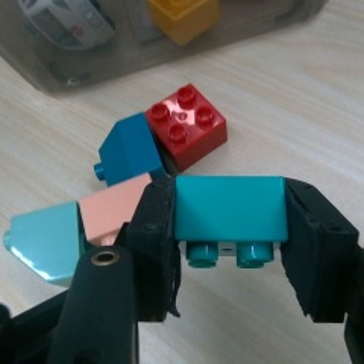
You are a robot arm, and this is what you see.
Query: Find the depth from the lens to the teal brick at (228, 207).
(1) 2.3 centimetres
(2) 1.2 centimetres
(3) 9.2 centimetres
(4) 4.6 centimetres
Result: 3
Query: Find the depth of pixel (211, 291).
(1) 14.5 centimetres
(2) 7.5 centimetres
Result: 1
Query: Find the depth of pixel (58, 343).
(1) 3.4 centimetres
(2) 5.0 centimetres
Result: 2
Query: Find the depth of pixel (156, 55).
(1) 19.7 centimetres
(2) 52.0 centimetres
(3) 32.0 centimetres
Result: 1
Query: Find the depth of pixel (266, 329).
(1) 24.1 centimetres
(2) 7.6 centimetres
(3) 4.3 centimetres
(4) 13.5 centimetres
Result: 4
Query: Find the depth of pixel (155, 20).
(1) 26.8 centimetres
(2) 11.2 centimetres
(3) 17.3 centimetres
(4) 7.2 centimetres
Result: 3
